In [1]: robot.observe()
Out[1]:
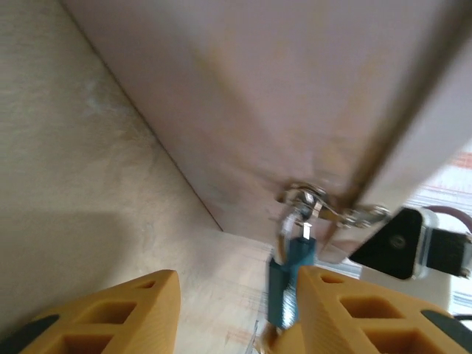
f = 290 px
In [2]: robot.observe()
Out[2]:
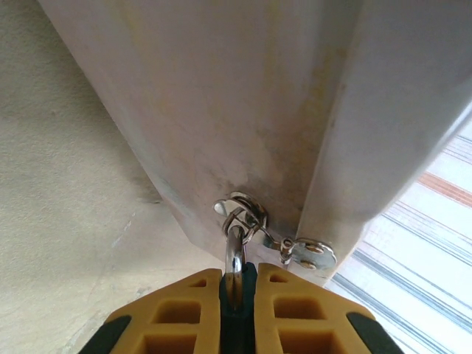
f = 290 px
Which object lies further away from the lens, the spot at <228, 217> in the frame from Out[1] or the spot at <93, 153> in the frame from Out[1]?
spot at <228, 217> in the frame from Out[1]

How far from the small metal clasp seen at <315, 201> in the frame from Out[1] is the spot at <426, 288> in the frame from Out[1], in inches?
4.6

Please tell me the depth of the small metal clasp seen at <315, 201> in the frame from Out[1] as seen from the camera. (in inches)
3.9

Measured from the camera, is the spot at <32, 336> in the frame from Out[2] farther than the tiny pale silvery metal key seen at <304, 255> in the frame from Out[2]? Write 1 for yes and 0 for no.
1

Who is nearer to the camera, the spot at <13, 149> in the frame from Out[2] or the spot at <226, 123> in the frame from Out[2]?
spot at <226, 123> in the frame from Out[2]

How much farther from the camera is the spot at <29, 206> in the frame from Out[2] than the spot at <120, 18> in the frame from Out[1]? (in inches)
2.3

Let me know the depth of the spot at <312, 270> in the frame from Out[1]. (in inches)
3.4

